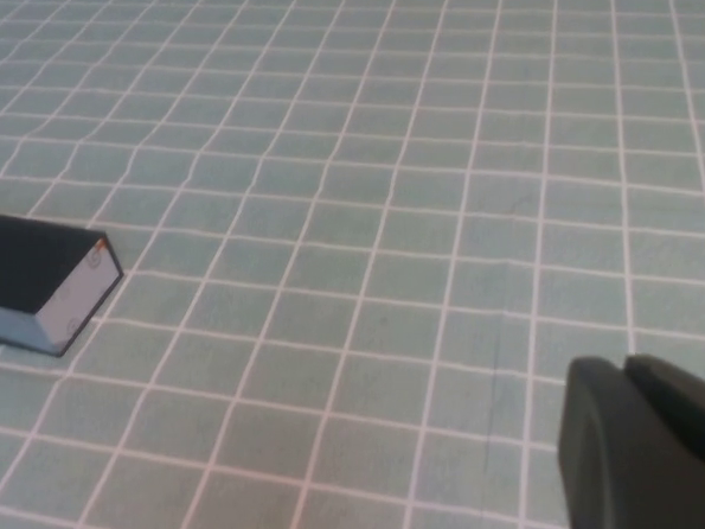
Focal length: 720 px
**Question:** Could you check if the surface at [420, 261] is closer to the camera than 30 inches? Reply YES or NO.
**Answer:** YES

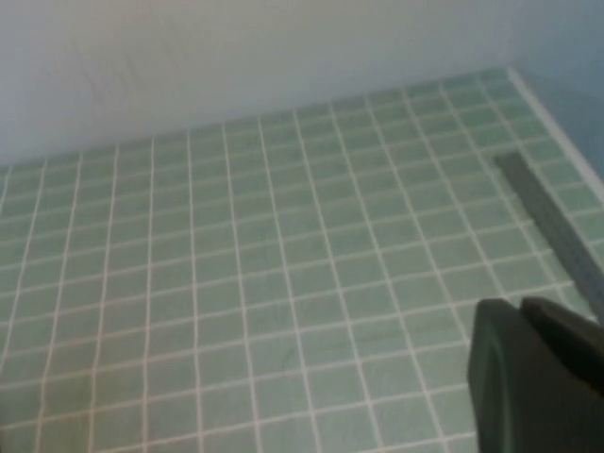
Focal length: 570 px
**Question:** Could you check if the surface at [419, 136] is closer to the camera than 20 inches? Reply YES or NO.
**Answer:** NO

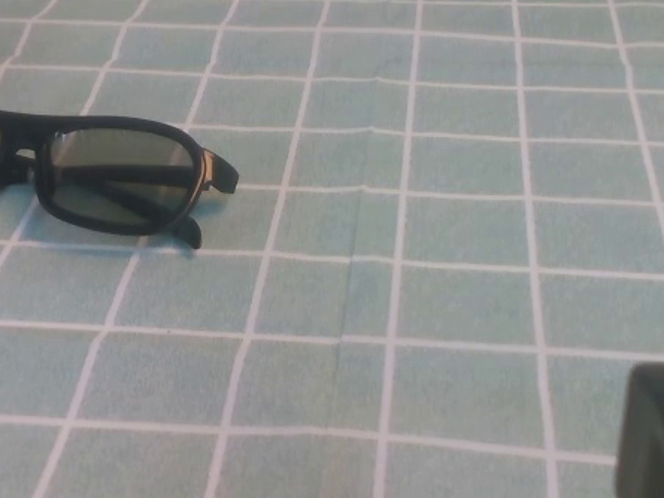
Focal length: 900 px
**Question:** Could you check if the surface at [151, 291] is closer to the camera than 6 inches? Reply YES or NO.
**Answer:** NO

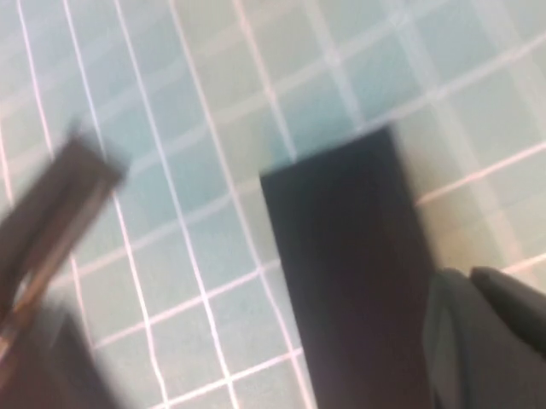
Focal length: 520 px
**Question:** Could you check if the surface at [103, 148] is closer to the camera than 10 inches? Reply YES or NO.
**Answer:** NO

